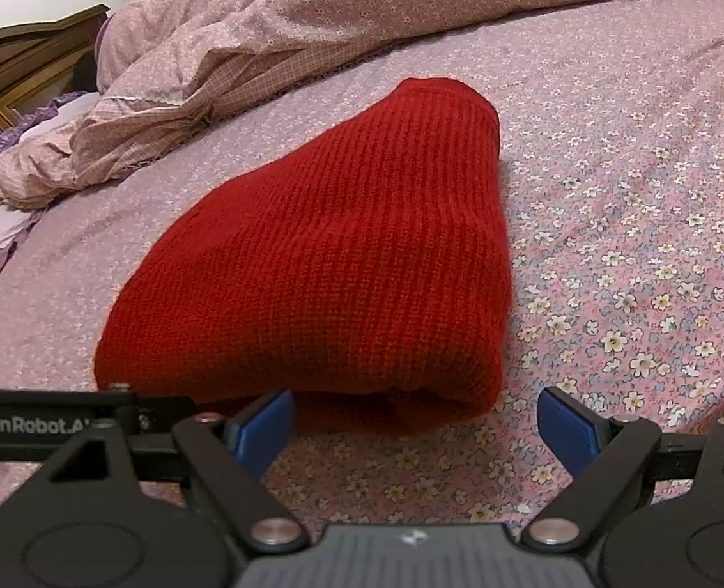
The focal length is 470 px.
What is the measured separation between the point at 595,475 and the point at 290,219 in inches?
7.04

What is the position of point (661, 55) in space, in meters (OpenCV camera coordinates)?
(0.319, -0.260, 0.392)

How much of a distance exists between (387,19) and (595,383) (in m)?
0.68

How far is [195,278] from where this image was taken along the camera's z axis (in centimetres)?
22.3

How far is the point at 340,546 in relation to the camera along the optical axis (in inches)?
2.16

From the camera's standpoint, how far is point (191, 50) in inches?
30.57

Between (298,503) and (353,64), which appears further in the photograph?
(353,64)

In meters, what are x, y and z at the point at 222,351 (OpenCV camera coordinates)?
(-0.058, 0.024, 0.189)

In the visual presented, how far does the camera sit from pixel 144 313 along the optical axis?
22.7cm

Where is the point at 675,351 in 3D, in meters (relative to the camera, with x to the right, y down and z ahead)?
(0.144, 0.028, 0.184)

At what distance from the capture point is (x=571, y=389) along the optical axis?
19.5cm

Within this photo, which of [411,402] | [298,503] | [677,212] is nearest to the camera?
[411,402]

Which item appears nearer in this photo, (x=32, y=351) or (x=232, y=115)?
(x=32, y=351)

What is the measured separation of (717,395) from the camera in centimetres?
15.6

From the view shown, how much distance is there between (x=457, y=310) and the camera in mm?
169

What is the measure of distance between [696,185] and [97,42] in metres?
1.71

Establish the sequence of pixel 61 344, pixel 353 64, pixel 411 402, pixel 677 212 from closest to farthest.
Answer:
pixel 411 402
pixel 677 212
pixel 61 344
pixel 353 64

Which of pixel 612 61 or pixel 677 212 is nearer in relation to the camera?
pixel 677 212

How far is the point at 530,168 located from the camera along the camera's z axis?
324 millimetres

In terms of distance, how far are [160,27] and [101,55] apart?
0.889ft

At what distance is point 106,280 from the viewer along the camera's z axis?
18.39 inches

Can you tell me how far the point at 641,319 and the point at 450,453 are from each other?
11.2cm

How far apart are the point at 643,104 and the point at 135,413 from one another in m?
0.41
